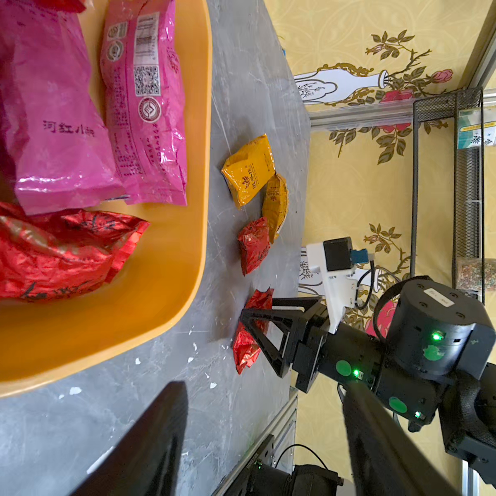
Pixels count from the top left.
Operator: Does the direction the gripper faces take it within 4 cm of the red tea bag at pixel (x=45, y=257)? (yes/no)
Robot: No
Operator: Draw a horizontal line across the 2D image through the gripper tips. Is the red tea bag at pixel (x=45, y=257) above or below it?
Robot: Above
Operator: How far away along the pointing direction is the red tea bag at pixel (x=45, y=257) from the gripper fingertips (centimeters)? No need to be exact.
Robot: 5
